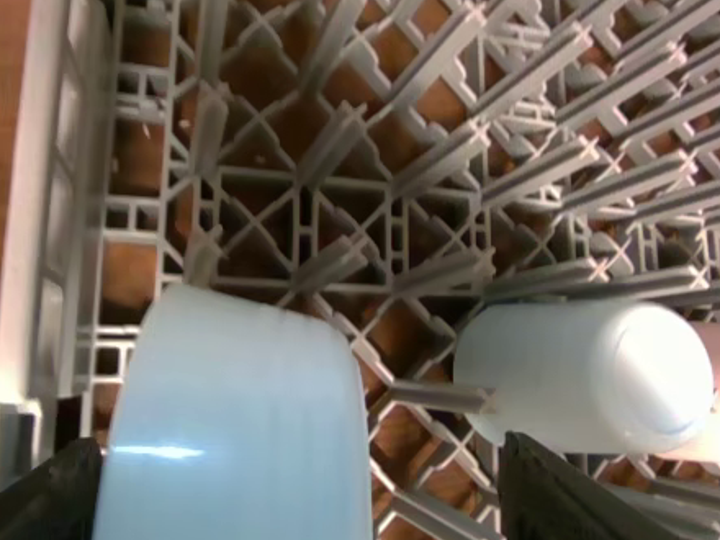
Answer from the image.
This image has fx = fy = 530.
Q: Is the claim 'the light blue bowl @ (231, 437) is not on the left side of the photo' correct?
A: no
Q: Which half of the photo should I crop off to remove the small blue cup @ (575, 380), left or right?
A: right
